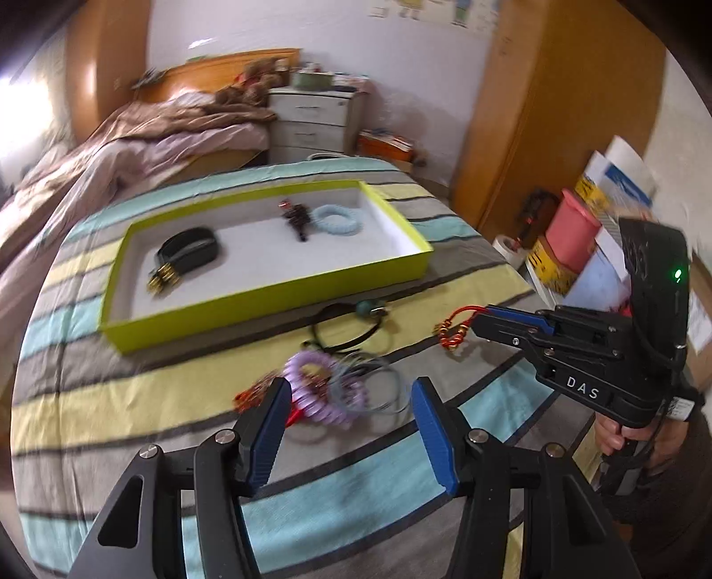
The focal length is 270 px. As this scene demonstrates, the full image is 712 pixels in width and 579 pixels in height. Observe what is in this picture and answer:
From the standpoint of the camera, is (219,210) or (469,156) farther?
(469,156)

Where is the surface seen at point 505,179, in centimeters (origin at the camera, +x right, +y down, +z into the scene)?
(52.2, -45.2, 75.1)

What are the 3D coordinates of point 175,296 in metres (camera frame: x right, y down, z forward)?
(-0.151, -0.013, 0.196)

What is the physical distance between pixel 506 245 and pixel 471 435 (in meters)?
1.032

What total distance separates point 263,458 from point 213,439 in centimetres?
1.7

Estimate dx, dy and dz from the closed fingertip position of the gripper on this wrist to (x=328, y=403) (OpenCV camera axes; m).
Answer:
(-0.013, 0.016, 0.016)

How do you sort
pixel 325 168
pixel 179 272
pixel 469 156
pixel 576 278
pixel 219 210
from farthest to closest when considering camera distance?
pixel 469 156
pixel 576 278
pixel 325 168
pixel 219 210
pixel 179 272

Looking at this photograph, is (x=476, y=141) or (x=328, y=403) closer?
(x=328, y=403)

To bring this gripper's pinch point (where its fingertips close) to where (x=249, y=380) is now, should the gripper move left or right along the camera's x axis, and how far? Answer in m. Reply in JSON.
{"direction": "left", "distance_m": 0.068}

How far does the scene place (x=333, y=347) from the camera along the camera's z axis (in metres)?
0.188

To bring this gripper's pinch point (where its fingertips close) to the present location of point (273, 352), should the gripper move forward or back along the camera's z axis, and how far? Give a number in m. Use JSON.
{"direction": "forward", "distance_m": 0.052}

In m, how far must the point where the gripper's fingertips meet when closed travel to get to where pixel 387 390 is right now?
0.054

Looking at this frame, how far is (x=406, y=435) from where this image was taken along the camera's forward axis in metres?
0.157

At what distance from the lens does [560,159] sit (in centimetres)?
62.5

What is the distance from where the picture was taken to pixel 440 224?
325mm

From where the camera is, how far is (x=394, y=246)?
0.276 m

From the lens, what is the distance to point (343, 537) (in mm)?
111

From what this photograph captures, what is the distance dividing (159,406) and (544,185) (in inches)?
43.77

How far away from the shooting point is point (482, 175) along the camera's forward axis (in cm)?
90.0

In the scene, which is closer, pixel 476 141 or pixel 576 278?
pixel 576 278

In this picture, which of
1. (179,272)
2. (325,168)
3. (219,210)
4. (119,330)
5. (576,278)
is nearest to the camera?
(119,330)

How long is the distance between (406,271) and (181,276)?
20.3 cm

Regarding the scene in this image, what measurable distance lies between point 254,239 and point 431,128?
154.9 centimetres

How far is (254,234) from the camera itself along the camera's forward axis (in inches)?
10.25

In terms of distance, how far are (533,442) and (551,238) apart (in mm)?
902

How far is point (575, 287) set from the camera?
64.6 centimetres

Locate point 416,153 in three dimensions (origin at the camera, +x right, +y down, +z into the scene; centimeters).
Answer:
(36.8, -92.1, 137.1)
